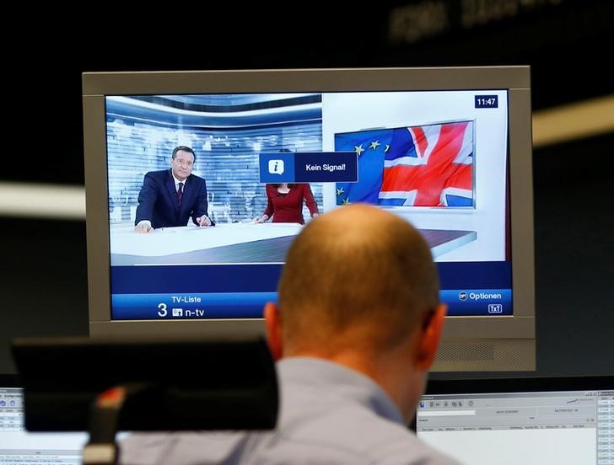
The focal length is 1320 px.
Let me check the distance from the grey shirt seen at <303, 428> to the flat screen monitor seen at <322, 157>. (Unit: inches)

Close to 27.5 in.

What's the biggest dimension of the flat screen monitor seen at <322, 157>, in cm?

Approximately 66.5 cm.

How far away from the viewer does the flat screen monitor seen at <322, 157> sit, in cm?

Maybe 194.8 cm.

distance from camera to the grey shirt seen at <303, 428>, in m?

Its depth is about 1.321 m.

